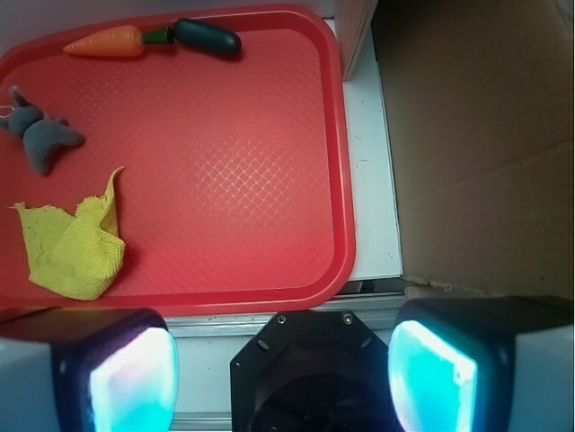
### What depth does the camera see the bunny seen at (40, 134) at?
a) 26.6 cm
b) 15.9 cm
a

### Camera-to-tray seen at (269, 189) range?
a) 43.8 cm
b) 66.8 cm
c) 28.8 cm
c

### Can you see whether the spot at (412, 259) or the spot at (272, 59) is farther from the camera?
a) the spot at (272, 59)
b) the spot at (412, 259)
a

